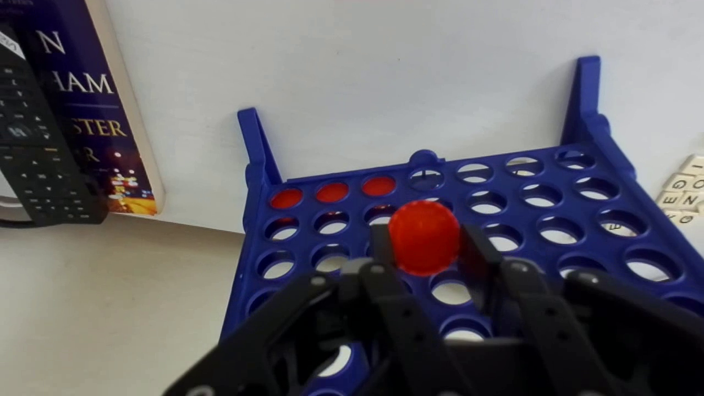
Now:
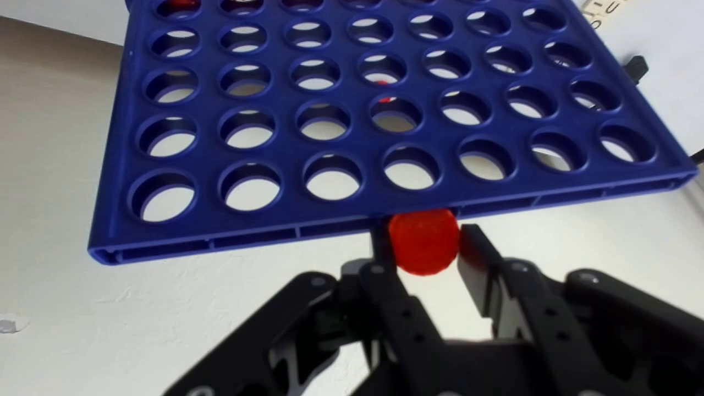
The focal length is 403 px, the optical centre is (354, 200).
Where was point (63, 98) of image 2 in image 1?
[201, 249]
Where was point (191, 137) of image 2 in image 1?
hidden
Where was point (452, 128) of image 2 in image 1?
hidden
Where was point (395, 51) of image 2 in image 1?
hidden
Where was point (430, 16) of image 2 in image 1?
[486, 191]
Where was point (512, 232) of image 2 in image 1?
hidden
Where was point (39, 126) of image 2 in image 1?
[183, 274]
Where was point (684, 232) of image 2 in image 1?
out of view
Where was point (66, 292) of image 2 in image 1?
out of view
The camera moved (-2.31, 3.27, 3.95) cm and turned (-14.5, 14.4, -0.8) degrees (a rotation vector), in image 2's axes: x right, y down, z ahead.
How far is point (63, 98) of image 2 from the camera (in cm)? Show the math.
Match in image 1: (201, 249)
Lens distortion: small
With the camera's turn undone = (201, 249) rotated by (14.5, -14.4, 0.8) degrees = (69, 142)
Parallax in y = 142 - 98 = 44 px
Pixels from centre = 142 - 200 = -58 px
Depth = (focal length × move down - pixels from centre × move ahead) / parallax = (403 × 3.27 - (-58) × 3.95) / 44 = (1317.81 - (-229.1)) / 44 = 1546.91 / 44 = 35.2 cm
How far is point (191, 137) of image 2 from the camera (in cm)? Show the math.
Match in image 1: hidden, so can't triangulate
Estimated depth ≈ 18.9 cm
